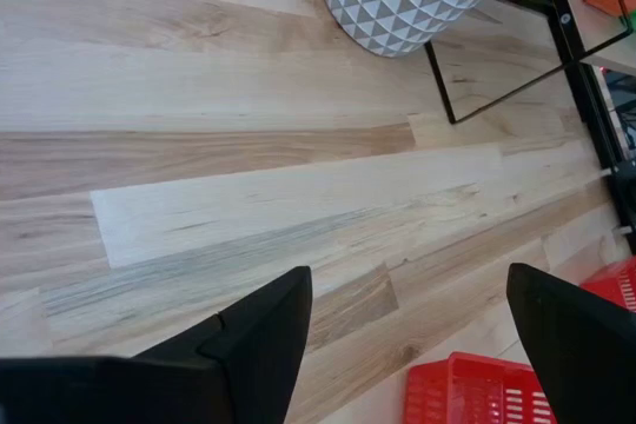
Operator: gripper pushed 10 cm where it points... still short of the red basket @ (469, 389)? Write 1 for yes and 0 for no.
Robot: 1
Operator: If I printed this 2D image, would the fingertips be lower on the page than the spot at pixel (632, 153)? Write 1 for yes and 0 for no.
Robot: 1
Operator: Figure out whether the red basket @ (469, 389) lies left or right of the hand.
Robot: right
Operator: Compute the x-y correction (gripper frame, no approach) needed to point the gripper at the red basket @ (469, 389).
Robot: right 7.6 cm, down 21.2 cm
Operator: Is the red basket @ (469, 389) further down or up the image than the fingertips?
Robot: down
